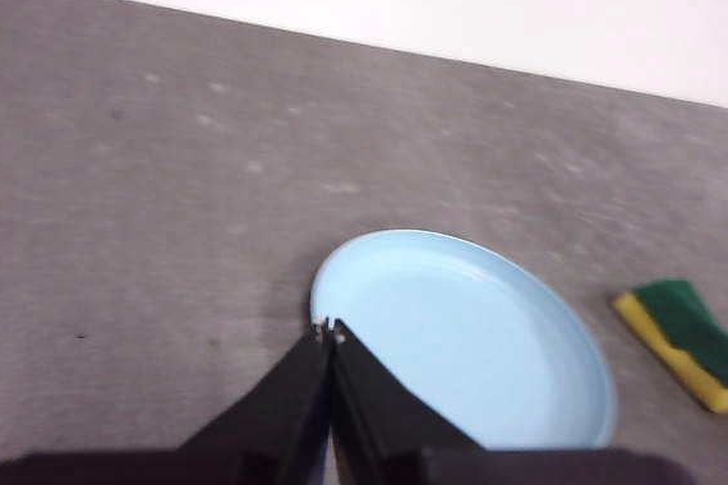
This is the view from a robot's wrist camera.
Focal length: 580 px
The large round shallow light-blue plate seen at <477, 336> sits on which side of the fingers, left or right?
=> right
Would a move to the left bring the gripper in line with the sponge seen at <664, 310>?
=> no
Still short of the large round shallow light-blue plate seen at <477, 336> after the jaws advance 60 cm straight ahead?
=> no
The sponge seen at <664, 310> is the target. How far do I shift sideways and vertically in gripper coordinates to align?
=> 26.1 cm to the right, 15.4 cm down
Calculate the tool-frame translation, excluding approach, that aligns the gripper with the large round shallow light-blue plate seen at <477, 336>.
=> 10.4 cm to the right, 14.9 cm down
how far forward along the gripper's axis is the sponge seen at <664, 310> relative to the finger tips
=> 29.8 cm
